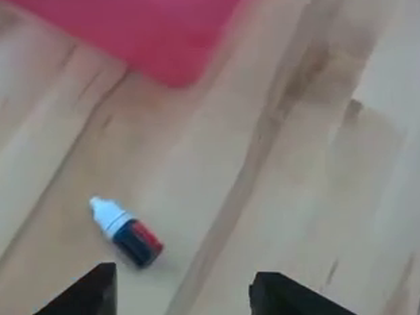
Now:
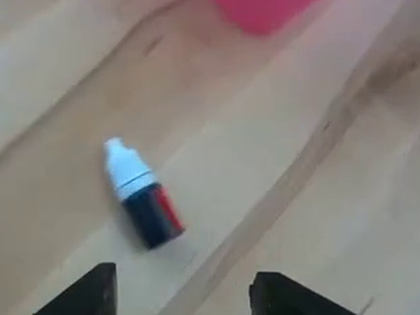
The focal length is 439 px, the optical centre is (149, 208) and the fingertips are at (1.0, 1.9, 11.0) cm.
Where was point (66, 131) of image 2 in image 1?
[61, 202]
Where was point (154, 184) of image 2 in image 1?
[131, 220]
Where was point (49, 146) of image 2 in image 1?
[51, 216]
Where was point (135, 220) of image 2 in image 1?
[124, 249]
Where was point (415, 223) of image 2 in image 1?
[356, 192]
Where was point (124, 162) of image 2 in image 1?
[105, 211]
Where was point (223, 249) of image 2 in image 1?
[201, 254]
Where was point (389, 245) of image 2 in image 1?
[338, 216]
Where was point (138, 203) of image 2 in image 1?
[123, 236]
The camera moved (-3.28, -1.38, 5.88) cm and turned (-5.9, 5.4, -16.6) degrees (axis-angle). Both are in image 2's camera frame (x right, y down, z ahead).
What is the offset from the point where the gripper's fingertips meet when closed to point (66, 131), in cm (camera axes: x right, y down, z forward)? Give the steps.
In image 1: (61, 202)
Lens distortion: small
Without the rotation = (61, 202) rotated by (5.9, -5.4, 16.6) degrees = (29, 125)
Parallax in x = 29 - 66 = -37 px
Pixels from centre = 29 - 149 = -120 px
Depth = (focal length * move right - pixels from centre * move ahead) / parallax = (439 * (-3.28) - (-120) * 5.88) / (-37) = (-1439.92 - (-705.6)) / (-37) = -734.32 / (-37) = 19.8 cm
Right of the camera = (x - centre x) * depth / focal length = (66 - 149) * 19.8 / 439 = -3.7 cm
Down from the camera = (y - centre y) * depth / focal length = (131 - 208) * 19.8 / 439 = -3.5 cm
Offset = (right, down, depth) - fingertips = (-3.7, -3.5, 19.8) - (1.0, 1.9, 11.0) = (-4.7, -5.4, 8.8) cm
Is that point where the fingertips would close? no
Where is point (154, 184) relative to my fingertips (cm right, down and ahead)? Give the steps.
In image 1: (131, 220)
Lens distortion: small
Without the rotation = (131, 220) rotated by (5.9, -5.4, 16.6) degrees = (94, 164)
Parallax in x = 94 - 154 = -60 px
Pixels from centre = 94 - 149 = -55 px
Depth = (focal length * move right - pixels from centre * move ahead) / parallax = (439 * (-3.28) - (-55) * 5.88) / (-60) = (-1439.92 - (-323.4)) / (-60) = -1116.52 / (-60) = 18.6 cm
Right of the camera = (x - centre x) * depth / focal length = (154 - 149) * 18.6 / 439 = 0.2 cm
Down from the camera = (y - centre y) * depth / focal length = (184 - 208) * 18.6 / 439 = -1.0 cm
Offset = (right, down, depth) - fingertips = (0.2, -1.0, 18.6) - (1.0, 1.9, 11.0) = (-0.8, -2.9, 7.6) cm
Is that point where the fingertips would close? no
